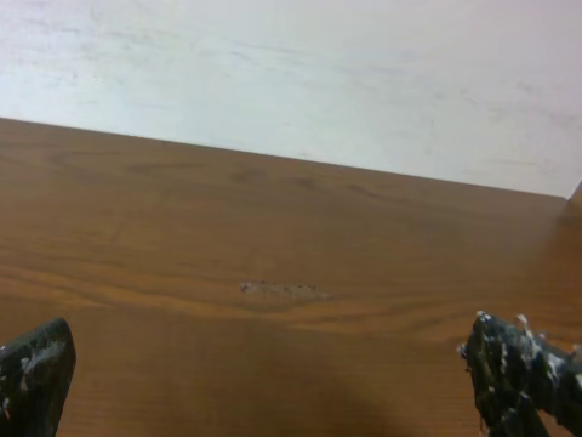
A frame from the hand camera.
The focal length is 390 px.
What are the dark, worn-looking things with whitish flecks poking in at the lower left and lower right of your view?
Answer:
They look like the fingers of your gripper.
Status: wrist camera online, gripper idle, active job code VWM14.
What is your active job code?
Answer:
My active job code is VWM14.
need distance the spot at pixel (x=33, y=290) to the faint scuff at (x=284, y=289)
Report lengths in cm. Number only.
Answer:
20.9
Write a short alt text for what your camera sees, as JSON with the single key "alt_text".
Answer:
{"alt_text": "A brown wood-grain surface with a small scuff, below a pale marked surface, with dark worn gripper fingers at the lower corners."}
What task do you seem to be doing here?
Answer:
No clear task; nothing is being held
